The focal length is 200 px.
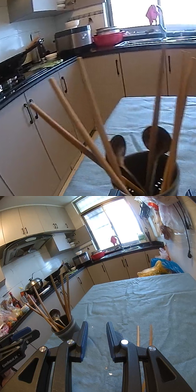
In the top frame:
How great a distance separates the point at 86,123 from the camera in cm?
179.7

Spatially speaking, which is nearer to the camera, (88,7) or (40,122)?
(40,122)

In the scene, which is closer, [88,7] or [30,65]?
[30,65]

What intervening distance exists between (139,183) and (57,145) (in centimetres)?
119.5

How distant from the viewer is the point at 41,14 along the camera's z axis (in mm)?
1785

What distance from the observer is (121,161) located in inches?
9.02

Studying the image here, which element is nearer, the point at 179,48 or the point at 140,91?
the point at 179,48

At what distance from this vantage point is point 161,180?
0.732ft

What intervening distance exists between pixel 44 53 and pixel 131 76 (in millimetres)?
855

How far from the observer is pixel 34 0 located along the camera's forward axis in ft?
4.804

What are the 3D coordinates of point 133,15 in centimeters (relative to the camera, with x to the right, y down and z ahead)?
(33.9, -95.0, 206.3)

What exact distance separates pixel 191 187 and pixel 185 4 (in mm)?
2030

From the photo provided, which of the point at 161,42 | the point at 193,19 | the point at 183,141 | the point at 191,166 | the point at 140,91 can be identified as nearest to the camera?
the point at 191,166

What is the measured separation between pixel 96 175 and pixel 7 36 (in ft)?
5.424

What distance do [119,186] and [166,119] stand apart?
346 millimetres

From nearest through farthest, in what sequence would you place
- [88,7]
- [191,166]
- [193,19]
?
[191,166] → [193,19] → [88,7]

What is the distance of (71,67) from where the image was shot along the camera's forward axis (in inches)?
62.61

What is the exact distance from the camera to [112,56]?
1614mm

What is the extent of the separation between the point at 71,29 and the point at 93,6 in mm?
668

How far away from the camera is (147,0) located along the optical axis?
193.2 cm

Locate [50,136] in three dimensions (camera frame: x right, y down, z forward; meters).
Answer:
(-0.331, 0.239, 1.282)

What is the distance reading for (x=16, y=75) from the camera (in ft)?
4.250

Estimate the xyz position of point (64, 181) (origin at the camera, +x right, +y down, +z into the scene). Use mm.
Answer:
(-278, 596, 1364)
